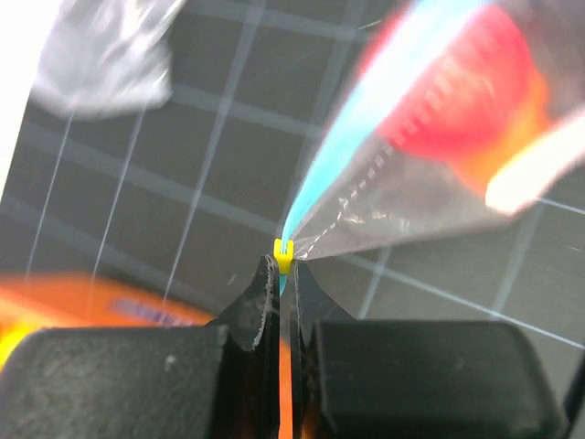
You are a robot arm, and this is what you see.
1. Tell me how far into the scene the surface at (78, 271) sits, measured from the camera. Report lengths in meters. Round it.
0.46 meters
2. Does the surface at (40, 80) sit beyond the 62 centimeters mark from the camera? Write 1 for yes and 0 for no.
0
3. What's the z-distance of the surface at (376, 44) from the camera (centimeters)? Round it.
35 centimeters
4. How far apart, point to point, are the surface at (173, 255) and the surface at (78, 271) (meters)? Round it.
0.15 meters
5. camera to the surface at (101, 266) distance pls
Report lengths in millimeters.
449 millimeters
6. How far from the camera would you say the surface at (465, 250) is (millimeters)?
329 millimeters
